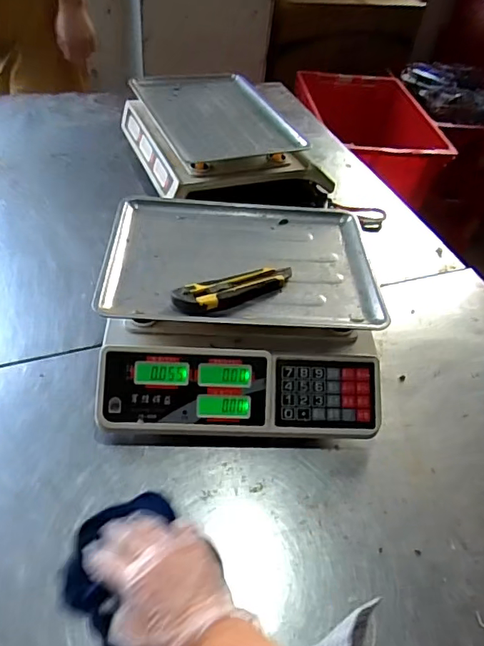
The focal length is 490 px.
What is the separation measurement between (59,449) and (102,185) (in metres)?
0.553

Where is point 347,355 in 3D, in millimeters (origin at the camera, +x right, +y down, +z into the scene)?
(124, 38, 574)

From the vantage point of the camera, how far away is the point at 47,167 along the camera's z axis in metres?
0.940

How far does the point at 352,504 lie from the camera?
0.533 metres

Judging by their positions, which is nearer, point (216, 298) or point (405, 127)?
point (216, 298)

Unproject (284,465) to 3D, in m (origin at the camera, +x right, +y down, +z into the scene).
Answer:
(0.049, 0.163, 0.557)

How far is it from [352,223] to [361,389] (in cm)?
25.8

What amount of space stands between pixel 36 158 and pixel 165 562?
83.9 centimetres

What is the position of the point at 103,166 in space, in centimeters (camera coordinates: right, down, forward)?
(-27.5, -30.9, 96.3)

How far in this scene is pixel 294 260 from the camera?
25.81 inches

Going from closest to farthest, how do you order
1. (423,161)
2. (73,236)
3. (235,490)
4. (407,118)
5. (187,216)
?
1. (235,490)
2. (187,216)
3. (73,236)
4. (423,161)
5. (407,118)

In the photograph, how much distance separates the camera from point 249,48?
194.2 centimetres

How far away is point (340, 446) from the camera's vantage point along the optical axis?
582mm

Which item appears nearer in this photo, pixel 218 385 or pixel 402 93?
pixel 218 385

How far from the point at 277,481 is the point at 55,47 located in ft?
4.264

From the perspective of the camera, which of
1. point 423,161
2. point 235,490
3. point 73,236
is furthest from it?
point 423,161

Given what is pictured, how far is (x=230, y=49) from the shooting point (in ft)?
6.316

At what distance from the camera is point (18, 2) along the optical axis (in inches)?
48.25

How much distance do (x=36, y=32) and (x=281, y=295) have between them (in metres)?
1.152

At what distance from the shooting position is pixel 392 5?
2.128 m

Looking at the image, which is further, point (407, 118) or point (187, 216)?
point (407, 118)

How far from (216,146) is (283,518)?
0.619 meters

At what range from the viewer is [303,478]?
54.5 cm
